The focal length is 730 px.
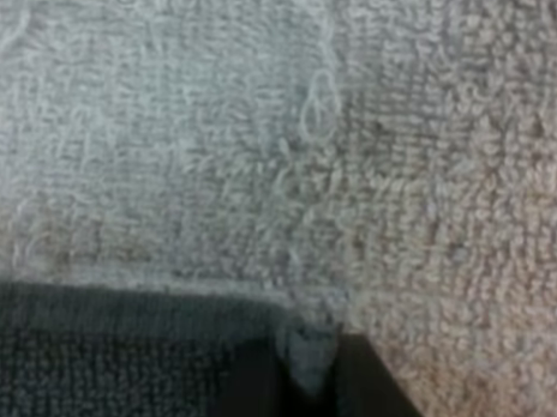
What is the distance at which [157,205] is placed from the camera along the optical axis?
11.9cm

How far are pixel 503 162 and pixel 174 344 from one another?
60mm

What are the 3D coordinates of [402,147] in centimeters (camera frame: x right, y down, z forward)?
(1.9, -0.9, 11.4)

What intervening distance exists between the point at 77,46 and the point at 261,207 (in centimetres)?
3.8

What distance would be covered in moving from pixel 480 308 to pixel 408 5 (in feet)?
0.167

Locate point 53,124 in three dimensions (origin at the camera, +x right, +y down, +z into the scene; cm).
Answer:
(-3.6, -1.3, 11.6)

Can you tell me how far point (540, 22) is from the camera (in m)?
0.106

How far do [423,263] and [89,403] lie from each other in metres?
0.059

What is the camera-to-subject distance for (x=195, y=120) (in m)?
0.113

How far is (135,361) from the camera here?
0.119 m

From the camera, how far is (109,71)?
0.365ft

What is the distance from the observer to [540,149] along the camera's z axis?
111 mm

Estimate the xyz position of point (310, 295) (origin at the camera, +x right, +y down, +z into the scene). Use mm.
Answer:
(5, 14, 122)

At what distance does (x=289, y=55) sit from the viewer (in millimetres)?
111

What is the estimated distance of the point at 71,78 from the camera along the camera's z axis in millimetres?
112

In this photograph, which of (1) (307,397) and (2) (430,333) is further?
(2) (430,333)

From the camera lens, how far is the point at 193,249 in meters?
0.121

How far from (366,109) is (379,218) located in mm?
18

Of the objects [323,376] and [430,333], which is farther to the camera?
[430,333]
